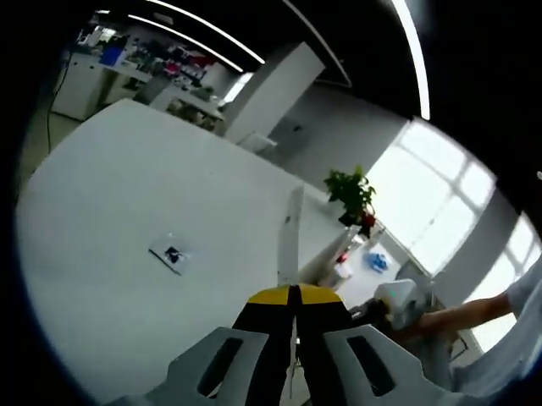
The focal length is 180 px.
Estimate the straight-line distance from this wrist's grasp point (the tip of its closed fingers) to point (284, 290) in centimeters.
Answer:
2.5

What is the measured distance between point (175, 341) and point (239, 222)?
1.014 feet

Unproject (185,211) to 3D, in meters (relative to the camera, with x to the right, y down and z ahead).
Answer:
(-0.201, 0.007, 0.307)

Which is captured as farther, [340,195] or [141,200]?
[340,195]

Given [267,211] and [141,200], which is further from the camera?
[267,211]

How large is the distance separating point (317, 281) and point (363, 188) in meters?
0.998

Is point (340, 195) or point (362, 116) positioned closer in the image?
point (340, 195)

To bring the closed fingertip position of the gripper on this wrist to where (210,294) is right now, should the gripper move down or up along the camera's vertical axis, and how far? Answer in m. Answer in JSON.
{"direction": "down", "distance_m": 0.069}

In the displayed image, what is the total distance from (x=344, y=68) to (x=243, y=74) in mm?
3475

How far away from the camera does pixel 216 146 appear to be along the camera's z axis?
0.784 m

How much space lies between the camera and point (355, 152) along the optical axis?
252.6 cm

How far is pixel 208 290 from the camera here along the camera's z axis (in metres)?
0.214

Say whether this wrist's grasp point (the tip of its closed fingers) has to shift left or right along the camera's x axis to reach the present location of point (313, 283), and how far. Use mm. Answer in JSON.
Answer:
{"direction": "right", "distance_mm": 41}

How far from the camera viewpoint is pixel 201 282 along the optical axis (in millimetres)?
216

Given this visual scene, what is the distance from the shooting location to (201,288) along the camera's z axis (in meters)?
0.209

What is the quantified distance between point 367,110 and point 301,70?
1264 millimetres

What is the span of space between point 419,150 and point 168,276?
2885 millimetres

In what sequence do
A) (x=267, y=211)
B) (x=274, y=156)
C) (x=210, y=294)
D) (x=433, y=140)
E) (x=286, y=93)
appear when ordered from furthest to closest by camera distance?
(x=274, y=156)
(x=286, y=93)
(x=433, y=140)
(x=267, y=211)
(x=210, y=294)

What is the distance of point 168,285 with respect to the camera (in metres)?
0.176

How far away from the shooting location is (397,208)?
2.109 metres

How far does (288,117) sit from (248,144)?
8.034 feet

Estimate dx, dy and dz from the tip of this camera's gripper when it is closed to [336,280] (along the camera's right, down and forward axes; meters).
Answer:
(0.073, 0.055, 0.117)

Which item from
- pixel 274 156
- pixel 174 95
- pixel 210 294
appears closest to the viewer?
pixel 210 294

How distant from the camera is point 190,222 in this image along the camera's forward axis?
0.298 meters

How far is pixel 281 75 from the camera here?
2.134m

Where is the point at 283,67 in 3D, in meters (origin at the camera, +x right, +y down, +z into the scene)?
(-0.078, -2.077, 2.036)

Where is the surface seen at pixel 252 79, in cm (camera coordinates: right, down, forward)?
(-56.6, -203.4, 226.6)
